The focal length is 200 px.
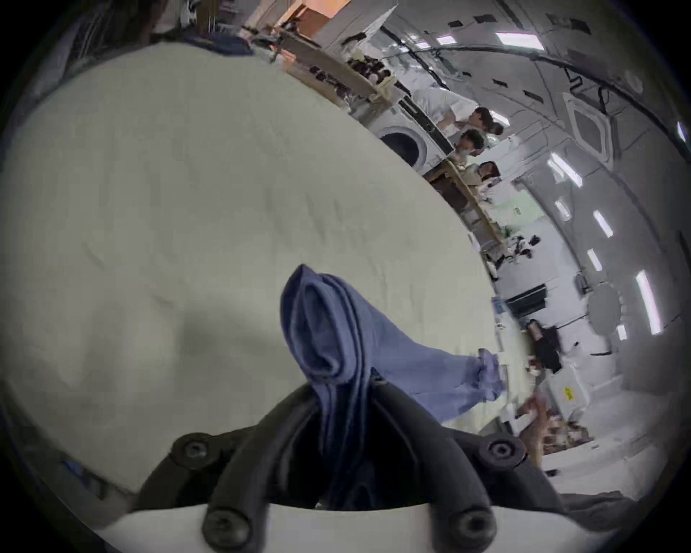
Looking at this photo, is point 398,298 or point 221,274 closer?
point 221,274

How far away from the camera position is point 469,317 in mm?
539

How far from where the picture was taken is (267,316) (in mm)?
184

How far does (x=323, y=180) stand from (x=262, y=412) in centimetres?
34.3

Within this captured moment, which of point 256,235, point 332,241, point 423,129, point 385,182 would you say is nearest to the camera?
point 256,235

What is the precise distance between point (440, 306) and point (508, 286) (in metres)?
5.077

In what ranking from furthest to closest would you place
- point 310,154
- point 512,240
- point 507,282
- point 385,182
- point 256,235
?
point 507,282 > point 512,240 > point 385,182 > point 310,154 > point 256,235

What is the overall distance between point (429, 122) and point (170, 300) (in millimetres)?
1597

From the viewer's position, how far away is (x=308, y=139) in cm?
37.1

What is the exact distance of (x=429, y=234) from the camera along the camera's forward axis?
0.583m

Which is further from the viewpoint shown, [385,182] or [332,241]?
[385,182]

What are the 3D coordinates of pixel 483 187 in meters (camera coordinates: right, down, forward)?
(1.819, -1.192, 2.148)

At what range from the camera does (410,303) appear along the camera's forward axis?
348 mm

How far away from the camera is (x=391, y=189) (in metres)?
0.541

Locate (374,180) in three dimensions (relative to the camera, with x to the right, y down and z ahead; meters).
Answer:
(0.073, -0.248, 0.486)

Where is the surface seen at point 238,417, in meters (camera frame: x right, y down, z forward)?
(-0.088, 0.116, 0.128)

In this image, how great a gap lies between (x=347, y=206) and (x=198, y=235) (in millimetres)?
248

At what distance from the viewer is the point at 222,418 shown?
0.392ft

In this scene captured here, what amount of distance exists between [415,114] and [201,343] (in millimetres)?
1555

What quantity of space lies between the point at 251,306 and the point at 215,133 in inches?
10.27

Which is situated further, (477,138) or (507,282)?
(507,282)

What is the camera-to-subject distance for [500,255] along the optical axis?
356.1 centimetres

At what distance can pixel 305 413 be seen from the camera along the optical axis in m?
0.069
